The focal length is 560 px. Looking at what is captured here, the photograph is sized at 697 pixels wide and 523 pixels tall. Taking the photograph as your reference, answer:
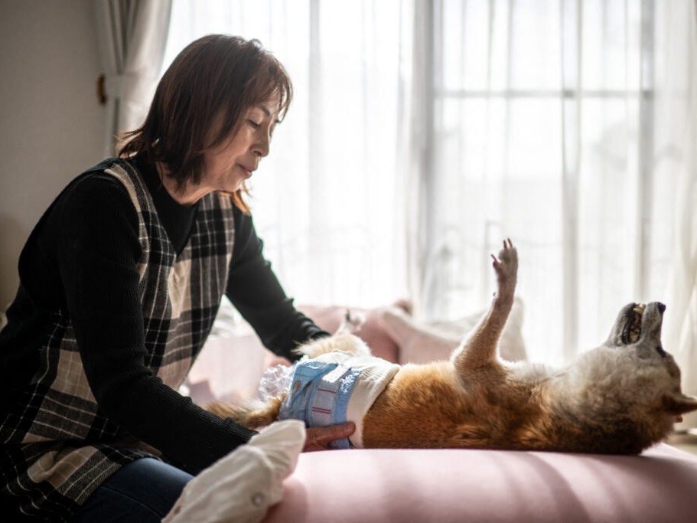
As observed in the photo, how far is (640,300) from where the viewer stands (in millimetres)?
2526

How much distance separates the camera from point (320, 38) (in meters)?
2.45

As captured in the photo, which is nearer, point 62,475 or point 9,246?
point 62,475

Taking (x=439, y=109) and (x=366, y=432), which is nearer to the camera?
(x=366, y=432)

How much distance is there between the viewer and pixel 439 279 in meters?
2.54

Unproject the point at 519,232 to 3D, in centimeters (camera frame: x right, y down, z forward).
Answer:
(78, -13, 253)

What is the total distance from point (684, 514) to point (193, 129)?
1073mm

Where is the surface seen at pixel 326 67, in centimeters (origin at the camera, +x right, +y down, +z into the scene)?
(-10, -86, 247)

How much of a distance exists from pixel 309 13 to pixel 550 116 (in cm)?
116

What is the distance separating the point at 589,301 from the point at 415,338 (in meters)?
0.95

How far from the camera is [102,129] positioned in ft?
8.41

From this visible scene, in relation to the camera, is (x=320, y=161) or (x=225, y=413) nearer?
(x=225, y=413)

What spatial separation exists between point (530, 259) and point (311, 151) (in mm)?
1104

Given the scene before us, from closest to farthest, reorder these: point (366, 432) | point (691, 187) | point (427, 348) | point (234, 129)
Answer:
point (366, 432) → point (234, 129) → point (427, 348) → point (691, 187)

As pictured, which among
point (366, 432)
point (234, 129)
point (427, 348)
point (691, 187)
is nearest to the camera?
point (366, 432)

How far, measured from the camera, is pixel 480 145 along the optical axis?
2488 millimetres

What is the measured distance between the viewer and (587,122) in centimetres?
249

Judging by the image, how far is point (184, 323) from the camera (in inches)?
50.4

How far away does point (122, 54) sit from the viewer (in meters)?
2.44

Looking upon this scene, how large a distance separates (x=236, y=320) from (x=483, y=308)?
1082 mm

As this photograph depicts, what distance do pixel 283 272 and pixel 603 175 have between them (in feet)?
4.94

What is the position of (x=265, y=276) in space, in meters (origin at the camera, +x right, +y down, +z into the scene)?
(-0.23, 0.04, 1.52)

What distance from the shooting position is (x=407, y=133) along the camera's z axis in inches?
97.8
